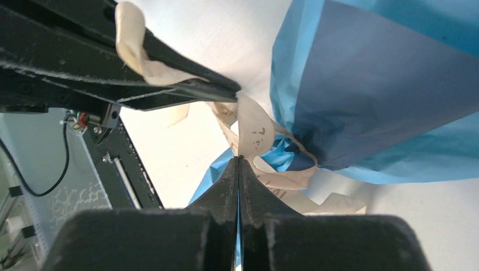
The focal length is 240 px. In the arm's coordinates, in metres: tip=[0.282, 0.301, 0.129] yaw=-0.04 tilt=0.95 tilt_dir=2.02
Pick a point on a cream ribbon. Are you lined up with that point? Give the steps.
Cream ribbon: at (250, 145)
Spot straight below the gripper: (276, 151)
Error right in the picture ≈ 0.007 m, after correcting for the viewing angle (in raw pixels, the point is left of the landing spot)
Error up in the picture ≈ 0.011 m
Picture right, in the arm's axes = (cos(yaw), sin(yaw)) = (cos(-0.04), sin(-0.04)) = (0.999, -0.040)
Picture up, in the arm's axes = (-sin(yaw), cos(yaw)) = (0.040, 0.999)
Move = error right · picture right + error up · picture up = 0.007 · (0.999, -0.040) + 0.011 · (0.040, 0.999) = (0.007, 0.011) m
New position = tip + move = (0.282, 0.301) + (0.007, 0.011) = (0.289, 0.312) m
Length of the move = √(0.007² + 0.011²) = 0.013 m
Lined up (within 0.02 m)? 0.013 < 0.02, so yes
